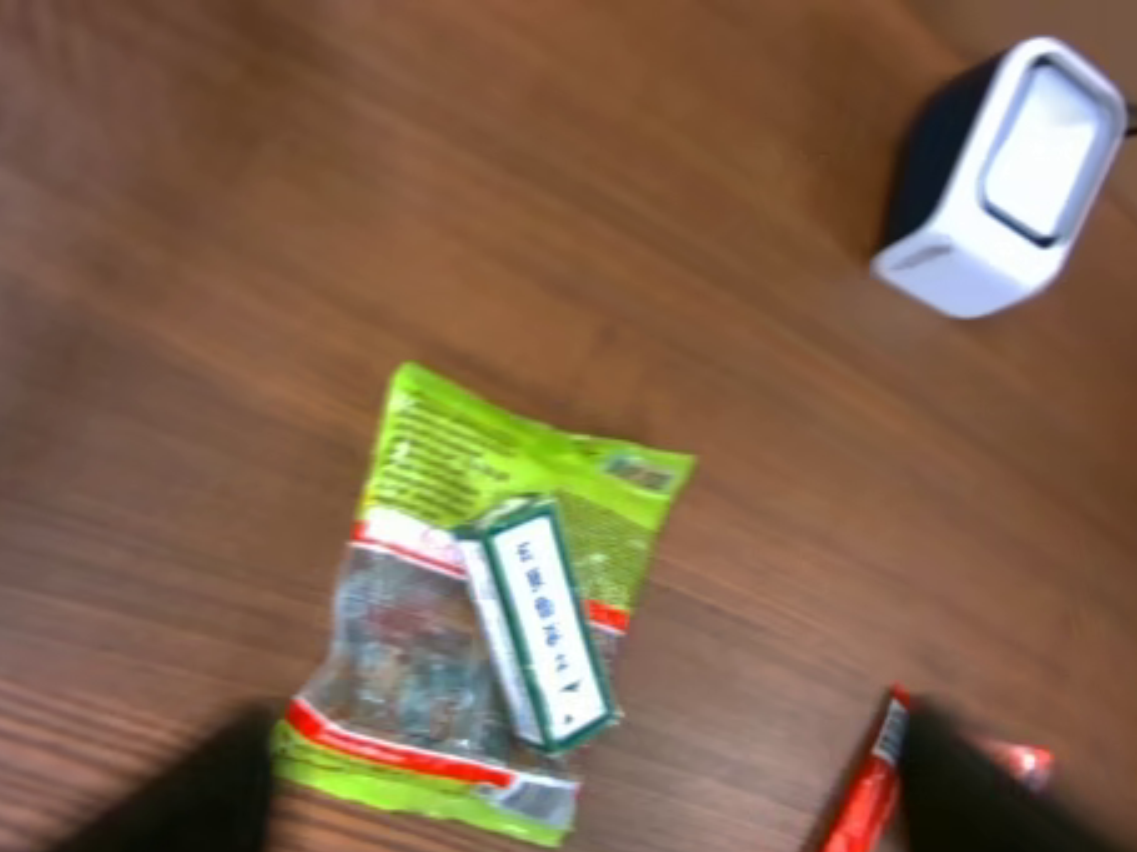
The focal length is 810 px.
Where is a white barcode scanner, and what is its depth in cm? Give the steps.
Pixel: (1020, 128)
Edge pixels: (910, 132), (1083, 216)
Size in the image = √((1083 - 910)² + (216 - 132)²) = 192 px
True size ≈ 10.3 cm
Depth = focal length × true size / size in the image = 810 × 10.3 / 192 = 43.5 cm
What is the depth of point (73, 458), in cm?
28.2
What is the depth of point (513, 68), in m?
0.369
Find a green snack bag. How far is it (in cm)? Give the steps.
Pixel: (398, 738)
Edge pixels: (417, 811), (544, 425)
Size in the image = √((544 - 417)² + (811 - 425)²) = 406 px
True size ≈ 15.9 cm
Depth = focal length × true size / size in the image = 810 × 15.9 / 406 = 31.7 cm
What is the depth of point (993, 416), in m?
0.498
